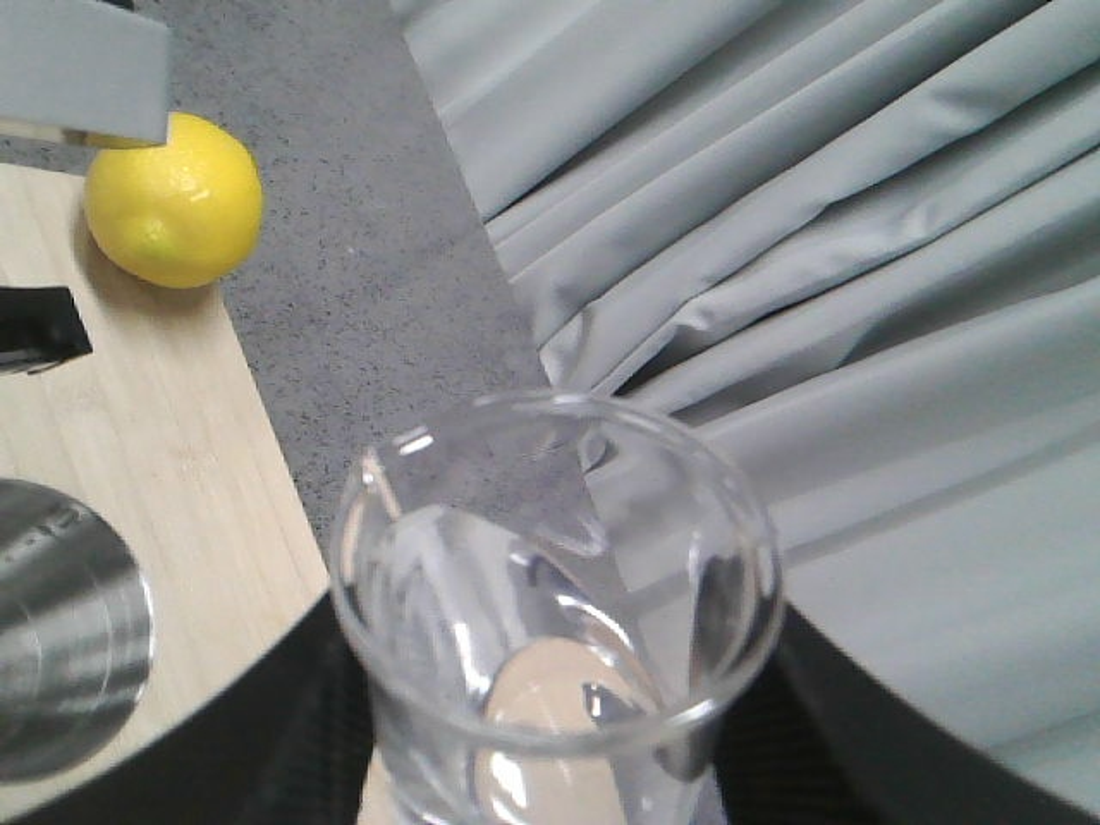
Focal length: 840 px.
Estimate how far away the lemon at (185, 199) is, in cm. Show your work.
Actual span ≈ 6.8 cm
Endpoints: (91, 236), (258, 172)
Span in pixels = √((258 - 91)² + (236 - 172)²) = 179 px
Depth = focal length · actual span / span in pixels = 840 · 6.8 / 179 = 31.9 cm
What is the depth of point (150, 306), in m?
0.359
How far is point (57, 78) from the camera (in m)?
0.125
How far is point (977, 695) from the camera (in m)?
0.568
